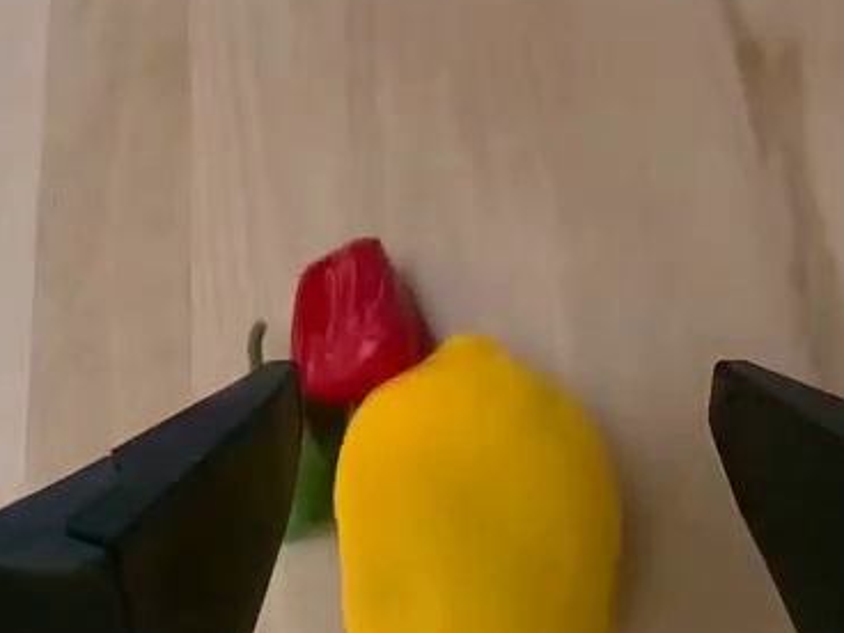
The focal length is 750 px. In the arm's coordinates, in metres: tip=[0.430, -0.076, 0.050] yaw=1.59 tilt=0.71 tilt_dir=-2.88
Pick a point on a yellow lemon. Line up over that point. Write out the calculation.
Yellow lemon: pixel (473, 485)
Going straight down, the gripper lands at: (519, 419)
Offset right in the image: about -0.007 m
Offset up in the image: about -0.011 m
Image right, in the arm's axes = (cos(yaw), sin(yaw)) = (cos(1.59), sin(1.59)) = (-0.019, 1.000)
Image up, in the arm's axes = (-sin(yaw), cos(yaw)) = (-1.000, -0.019)
Move = offset right * image right + offset up * image up = -0.007 * (-0.019, 1.000) + (-0.011) * (-1.000, -0.019) = (0.011, -0.007) m
Target = tip + move = (0.430, -0.076) + (0.011, -0.007) = (0.441, -0.083) m
Distance to move = sqrt(0.011^2 + (-0.007)^2) = 0.013 m
Lined up to begin with (within 0.02 m)? 0.013 < 0.02, so yes
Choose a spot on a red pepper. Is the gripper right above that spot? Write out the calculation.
Red pepper: pixel (361, 340)
Going straight down, the gripper lands at: (519, 419)
Offset right in the image: about -0.034 m
Offset up in the image: about 0.020 m
Image right, in the arm's axes = (cos(yaw), sin(yaw)) = (cos(1.59), sin(1.59)) = (-0.019, 1.000)
Image up, in the arm's axes = (-sin(yaw), cos(yaw)) = (-1.000, -0.019)
Move = offset right * image right + offset up * image up = -0.034 * (-0.019, 1.000) + 0.020 * (-1.000, -0.019) = (-0.019, -0.034) m
Target = tip + move = (0.430, -0.076) + (-0.019, -0.034) = (0.411, -0.110) m
Distance to move = sqrt((-0.019)^2 + (-0.034)^2) = 0.039 m
Lined up (within 0.02 m)? 0.039 >= 0.02, so no
